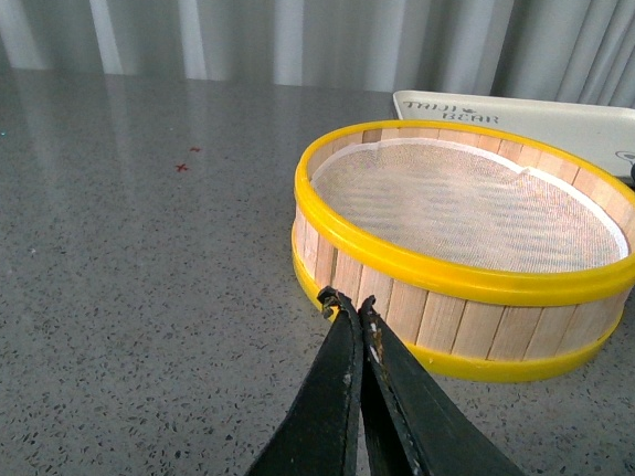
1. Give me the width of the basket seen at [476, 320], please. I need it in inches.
Approximately 7.0in.
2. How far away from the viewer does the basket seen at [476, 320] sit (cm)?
Around 20.8cm.
